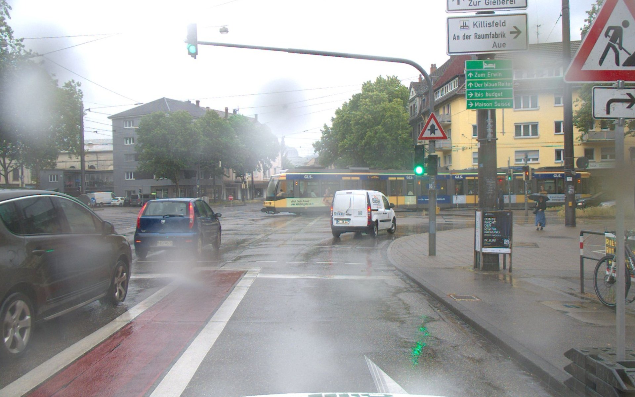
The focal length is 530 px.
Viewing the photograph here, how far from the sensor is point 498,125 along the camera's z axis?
11656mm

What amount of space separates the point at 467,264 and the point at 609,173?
161 ft

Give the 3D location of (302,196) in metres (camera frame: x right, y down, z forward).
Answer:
(-1.47, 0.08, 39.35)

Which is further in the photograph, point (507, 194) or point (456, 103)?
point (507, 194)

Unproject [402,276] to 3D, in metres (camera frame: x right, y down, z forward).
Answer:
(1.61, 1.57, 10.79)

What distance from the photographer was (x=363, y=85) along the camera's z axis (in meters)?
12.0

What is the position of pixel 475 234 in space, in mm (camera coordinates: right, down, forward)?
(3336, 811, 11702)

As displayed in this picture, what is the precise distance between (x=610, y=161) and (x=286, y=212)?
34.2 meters

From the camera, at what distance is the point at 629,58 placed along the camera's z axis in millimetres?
3806

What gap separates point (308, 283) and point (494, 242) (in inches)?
179

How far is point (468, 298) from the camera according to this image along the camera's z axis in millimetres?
7953

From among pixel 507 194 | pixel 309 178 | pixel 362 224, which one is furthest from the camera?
pixel 507 194

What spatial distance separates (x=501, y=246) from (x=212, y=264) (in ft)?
21.8

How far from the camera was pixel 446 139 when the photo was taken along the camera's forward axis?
14.8 m

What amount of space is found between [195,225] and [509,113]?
302 inches

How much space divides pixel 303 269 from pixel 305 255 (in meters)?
3.04

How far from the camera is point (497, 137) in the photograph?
38.2 ft

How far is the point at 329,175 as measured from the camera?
4039 centimetres

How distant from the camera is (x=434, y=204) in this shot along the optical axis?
44.3 meters

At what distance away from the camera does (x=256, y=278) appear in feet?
33.1

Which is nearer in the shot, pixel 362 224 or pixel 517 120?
pixel 517 120

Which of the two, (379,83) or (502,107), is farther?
(379,83)

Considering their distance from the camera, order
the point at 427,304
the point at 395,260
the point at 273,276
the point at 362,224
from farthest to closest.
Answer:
the point at 362,224 > the point at 395,260 > the point at 273,276 > the point at 427,304
